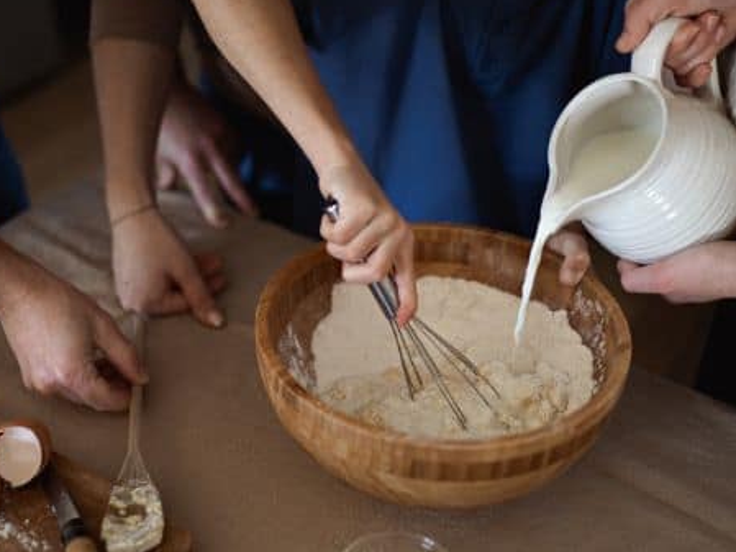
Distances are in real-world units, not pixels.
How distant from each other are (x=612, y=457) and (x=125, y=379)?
56 cm

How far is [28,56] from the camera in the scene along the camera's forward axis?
126 inches

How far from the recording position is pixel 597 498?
961mm

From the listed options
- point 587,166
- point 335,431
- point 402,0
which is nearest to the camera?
point 335,431

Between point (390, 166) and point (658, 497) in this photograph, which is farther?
point (390, 166)

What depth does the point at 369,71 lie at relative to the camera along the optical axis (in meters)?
1.29

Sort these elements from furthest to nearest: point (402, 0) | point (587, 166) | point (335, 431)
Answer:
point (402, 0)
point (587, 166)
point (335, 431)

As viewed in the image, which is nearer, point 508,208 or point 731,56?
point 731,56

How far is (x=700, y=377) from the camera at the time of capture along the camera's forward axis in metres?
1.39

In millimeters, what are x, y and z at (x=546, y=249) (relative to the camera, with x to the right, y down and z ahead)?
(209, -31, 1076)

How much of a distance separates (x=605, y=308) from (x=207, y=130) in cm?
79

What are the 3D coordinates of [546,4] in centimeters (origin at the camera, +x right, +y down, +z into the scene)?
(24, -37, 124)

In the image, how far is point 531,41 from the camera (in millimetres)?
1257

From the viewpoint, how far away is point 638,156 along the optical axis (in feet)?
3.23

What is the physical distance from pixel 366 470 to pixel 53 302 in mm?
449

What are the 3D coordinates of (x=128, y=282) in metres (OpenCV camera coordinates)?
(-0.31, 0.01, 1.20)

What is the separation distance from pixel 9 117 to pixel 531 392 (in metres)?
2.66

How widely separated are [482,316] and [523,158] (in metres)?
0.36

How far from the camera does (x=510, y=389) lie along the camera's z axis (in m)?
0.99

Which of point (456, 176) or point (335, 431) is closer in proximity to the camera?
point (335, 431)

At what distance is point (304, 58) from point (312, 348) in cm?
32

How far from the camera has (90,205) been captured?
1.40 meters

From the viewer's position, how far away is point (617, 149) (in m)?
1.01
